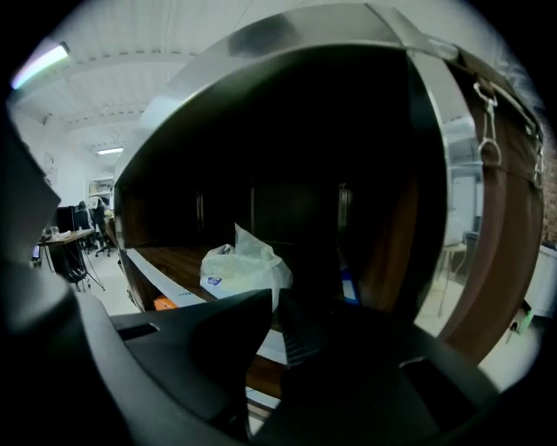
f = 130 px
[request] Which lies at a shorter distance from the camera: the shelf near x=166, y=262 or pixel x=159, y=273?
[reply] pixel x=159, y=273
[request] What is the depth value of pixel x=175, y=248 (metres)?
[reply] 0.381
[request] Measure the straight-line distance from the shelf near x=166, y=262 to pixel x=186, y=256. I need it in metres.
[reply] 0.060
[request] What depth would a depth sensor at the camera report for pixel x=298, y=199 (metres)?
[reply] 0.463
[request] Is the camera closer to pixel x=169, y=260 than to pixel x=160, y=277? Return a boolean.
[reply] false
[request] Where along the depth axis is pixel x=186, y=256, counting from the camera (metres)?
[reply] 0.323
